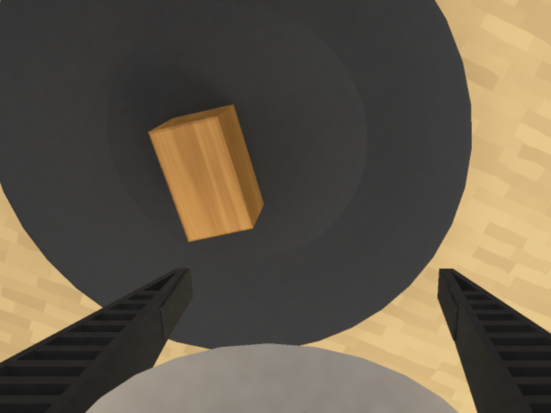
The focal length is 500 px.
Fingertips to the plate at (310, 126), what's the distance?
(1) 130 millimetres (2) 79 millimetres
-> (1) 130 millimetres
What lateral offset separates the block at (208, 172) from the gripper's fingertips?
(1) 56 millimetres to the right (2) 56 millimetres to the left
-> (2) 56 millimetres to the left
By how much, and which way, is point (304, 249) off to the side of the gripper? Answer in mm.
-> 15 millimetres to the left
